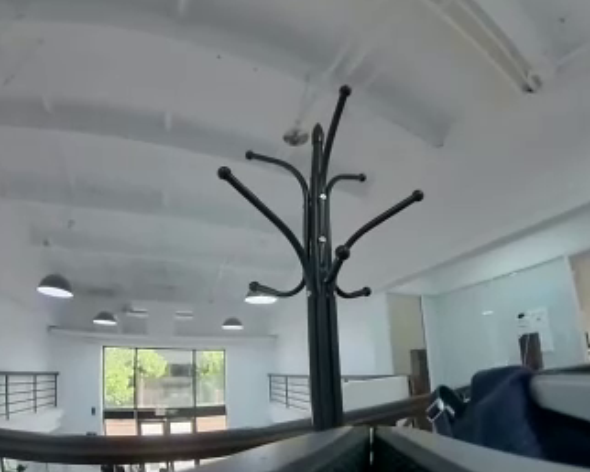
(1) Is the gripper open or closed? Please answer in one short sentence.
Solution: I can't tell, because no gripper fingers are clearly visible.
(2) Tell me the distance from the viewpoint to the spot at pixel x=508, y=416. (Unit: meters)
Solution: 0.13 metres
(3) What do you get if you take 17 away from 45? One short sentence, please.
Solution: Taking 17 away from 45 leaves 28.
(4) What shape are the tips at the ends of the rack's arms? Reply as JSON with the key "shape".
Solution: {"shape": "round"}
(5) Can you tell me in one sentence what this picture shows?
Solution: It looks up at a black coat rack with curved arms in a bright, white room with a high ceiling, hanging lamps and tall windows in the background.
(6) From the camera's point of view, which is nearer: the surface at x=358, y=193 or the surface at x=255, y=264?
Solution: the surface at x=358, y=193
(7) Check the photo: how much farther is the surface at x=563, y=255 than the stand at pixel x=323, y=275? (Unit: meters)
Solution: 2.19 metres
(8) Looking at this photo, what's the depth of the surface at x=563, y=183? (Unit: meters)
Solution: 1.53 metres
